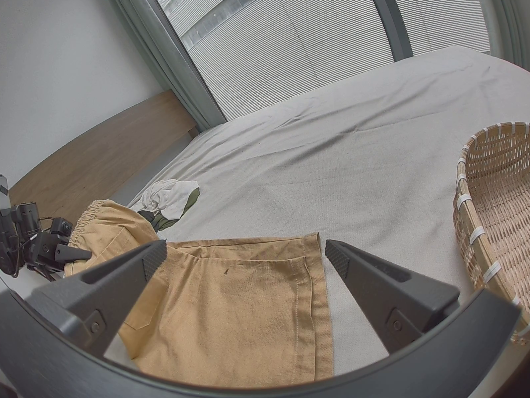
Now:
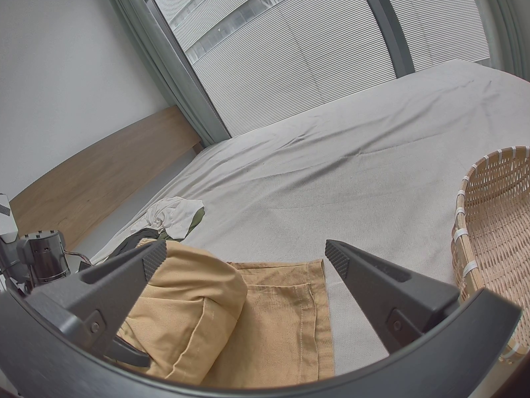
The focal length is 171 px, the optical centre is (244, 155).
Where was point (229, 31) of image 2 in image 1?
[225, 16]
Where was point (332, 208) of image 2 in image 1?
[328, 182]
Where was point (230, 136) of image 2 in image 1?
[225, 119]
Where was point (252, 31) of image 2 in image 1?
[247, 13]
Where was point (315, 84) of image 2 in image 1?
[312, 66]
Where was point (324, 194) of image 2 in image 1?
[320, 170]
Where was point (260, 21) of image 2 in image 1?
[255, 3]
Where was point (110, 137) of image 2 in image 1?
[104, 123]
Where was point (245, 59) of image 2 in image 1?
[241, 42]
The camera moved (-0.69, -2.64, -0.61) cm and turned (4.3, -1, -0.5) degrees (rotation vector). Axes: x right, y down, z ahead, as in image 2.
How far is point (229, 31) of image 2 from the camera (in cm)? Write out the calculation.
In image 1: (225, 16)
Lens distortion: too large to triangulate
Estimated depth ~ 107.8 cm
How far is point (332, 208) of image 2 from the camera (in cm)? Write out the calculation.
In image 1: (328, 182)
Lens distortion: too large to triangulate
Estimated depth ~ 30.2 cm
